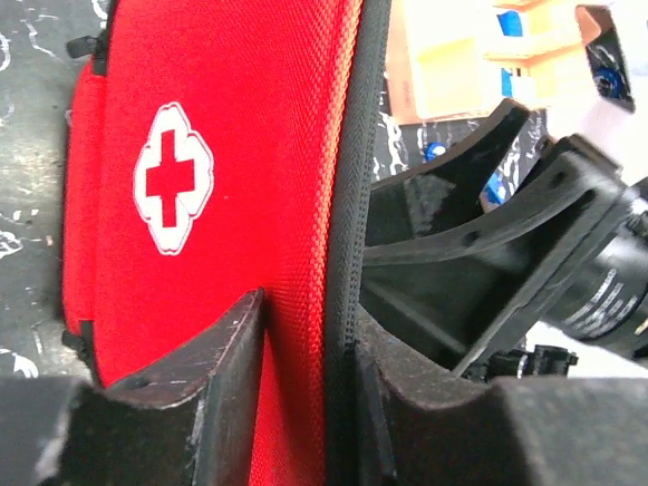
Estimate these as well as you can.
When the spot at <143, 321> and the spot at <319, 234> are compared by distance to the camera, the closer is the spot at <319, 234>.
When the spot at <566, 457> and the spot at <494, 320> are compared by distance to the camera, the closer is the spot at <566, 457>.
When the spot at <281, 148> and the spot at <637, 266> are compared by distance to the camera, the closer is the spot at <281, 148>.
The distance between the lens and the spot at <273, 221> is 133 mm.
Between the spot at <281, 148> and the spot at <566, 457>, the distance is 113 mm.
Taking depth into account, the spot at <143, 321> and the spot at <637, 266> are 217 mm apart.
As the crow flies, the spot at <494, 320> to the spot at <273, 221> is 88 mm.
